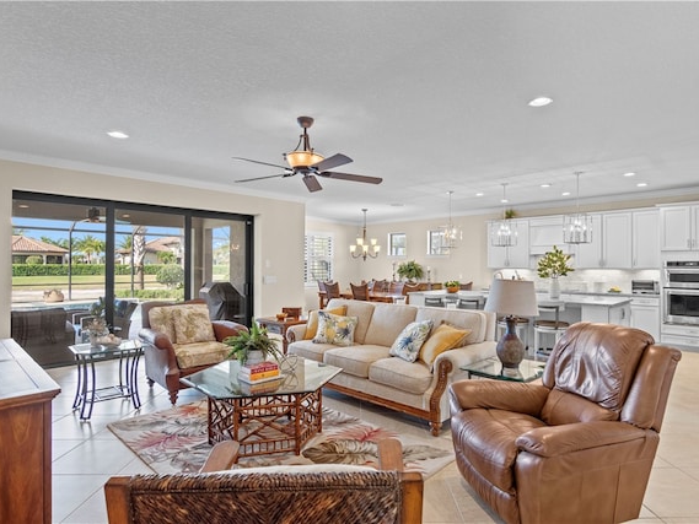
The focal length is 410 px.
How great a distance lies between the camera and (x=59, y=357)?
537 centimetres

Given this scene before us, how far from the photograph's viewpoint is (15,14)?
2146 mm

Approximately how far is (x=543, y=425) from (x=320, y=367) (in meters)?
1.82

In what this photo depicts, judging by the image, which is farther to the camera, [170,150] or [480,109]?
[170,150]

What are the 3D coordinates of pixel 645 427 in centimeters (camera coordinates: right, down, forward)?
(147, 83, 199)

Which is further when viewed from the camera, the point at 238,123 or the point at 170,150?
the point at 170,150

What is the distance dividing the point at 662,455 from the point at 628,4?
113 inches

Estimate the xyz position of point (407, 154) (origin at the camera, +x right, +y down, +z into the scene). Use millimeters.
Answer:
(661, -1228, 4649)

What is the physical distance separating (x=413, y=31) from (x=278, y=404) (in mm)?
2738

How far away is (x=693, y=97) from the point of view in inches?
118

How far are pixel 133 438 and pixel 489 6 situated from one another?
3652mm

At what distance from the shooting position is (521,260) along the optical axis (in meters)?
8.28

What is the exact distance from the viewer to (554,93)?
2.97 meters

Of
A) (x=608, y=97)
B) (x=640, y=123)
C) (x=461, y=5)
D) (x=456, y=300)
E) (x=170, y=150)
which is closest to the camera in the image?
(x=461, y=5)

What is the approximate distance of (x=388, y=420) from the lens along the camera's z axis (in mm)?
3522

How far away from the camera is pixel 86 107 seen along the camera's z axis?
341 centimetres

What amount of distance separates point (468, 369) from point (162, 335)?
2.82 metres

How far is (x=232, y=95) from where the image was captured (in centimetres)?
311

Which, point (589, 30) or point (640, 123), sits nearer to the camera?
point (589, 30)

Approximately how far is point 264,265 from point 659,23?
603 centimetres

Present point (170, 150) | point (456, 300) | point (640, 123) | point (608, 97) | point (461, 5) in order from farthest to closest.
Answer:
point (456, 300) > point (170, 150) > point (640, 123) > point (608, 97) > point (461, 5)

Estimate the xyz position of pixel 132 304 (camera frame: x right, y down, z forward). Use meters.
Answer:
(-3.02, 0.60, 5.86)

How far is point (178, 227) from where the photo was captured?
6.34 metres
